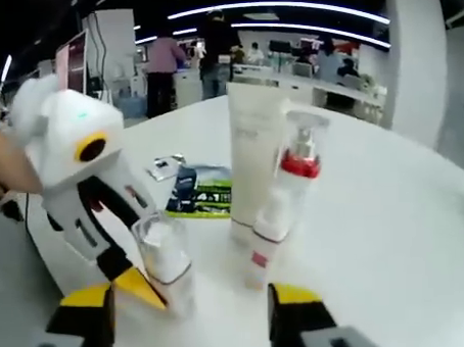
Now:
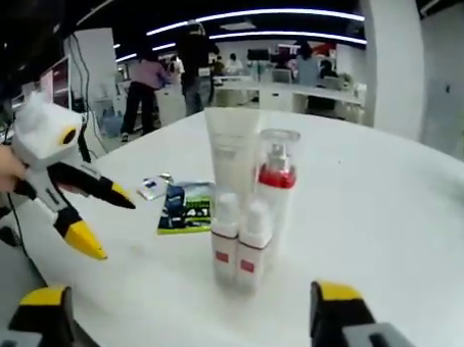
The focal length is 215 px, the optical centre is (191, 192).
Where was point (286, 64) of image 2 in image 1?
[307, 59]
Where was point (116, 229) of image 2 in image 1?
hidden
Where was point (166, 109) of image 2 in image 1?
[183, 93]
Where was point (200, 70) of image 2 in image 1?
[220, 57]
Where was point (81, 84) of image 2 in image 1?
[97, 60]
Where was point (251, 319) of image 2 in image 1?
[257, 317]
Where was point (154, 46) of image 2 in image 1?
[175, 30]
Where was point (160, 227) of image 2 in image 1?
[168, 209]
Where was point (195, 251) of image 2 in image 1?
[203, 238]
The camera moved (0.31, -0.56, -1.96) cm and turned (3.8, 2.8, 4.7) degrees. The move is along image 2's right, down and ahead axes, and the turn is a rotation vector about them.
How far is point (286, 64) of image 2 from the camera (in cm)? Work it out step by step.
In image 1: (307, 59)
Lens distortion: too large to triangulate
Depth by eye ≈ 367.7 cm
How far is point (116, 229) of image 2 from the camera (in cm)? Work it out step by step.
In image 1: hidden, so can't triangulate
Depth by eye ≈ 35.1 cm
